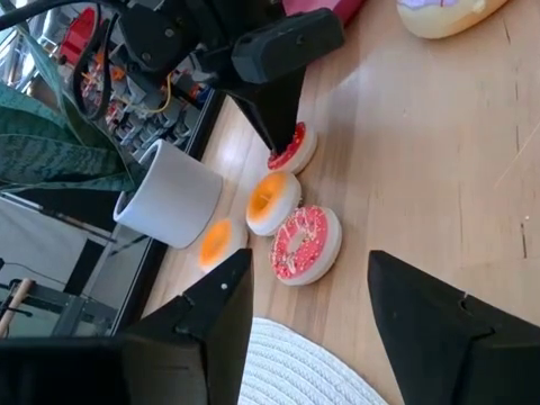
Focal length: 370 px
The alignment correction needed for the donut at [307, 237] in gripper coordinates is 5 mm right and 30 mm down.
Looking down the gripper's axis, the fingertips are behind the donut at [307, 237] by 87 mm.
